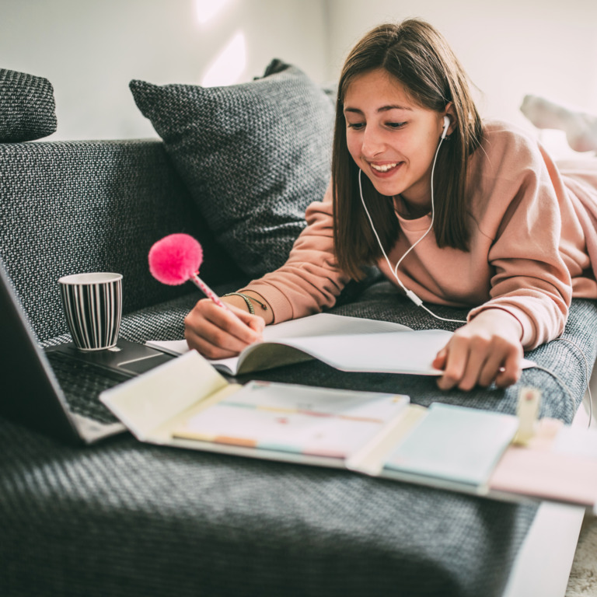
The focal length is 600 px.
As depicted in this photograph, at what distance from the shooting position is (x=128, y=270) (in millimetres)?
1154

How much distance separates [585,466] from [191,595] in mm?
308

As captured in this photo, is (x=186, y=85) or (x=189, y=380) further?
(x=186, y=85)

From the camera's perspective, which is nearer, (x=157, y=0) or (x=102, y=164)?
(x=102, y=164)

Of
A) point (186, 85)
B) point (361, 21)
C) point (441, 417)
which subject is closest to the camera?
point (441, 417)

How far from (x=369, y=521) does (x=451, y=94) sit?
77 cm

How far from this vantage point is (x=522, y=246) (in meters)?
0.94

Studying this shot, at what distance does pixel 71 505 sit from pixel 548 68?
2258mm

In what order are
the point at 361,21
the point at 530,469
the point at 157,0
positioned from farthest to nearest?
the point at 361,21 → the point at 157,0 → the point at 530,469

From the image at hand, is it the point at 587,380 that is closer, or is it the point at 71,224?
the point at 587,380

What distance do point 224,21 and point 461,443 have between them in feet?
5.42

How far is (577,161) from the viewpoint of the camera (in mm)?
1432

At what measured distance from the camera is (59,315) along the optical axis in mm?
1005

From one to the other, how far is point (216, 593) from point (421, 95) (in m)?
0.79

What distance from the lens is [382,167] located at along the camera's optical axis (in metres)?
1.01

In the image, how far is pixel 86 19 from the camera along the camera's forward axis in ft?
4.43

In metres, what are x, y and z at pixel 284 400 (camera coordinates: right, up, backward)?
(-0.01, -0.10, -0.59)

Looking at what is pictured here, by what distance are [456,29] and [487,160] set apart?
1.46 metres

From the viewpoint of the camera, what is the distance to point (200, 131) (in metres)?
1.22

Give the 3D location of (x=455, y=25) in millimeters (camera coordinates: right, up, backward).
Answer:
(582, 1016, -2238)

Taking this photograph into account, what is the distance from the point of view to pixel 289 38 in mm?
2170

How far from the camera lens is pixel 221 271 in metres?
1.39

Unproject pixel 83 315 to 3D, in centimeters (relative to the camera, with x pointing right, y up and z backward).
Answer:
(-28, -2, -80)
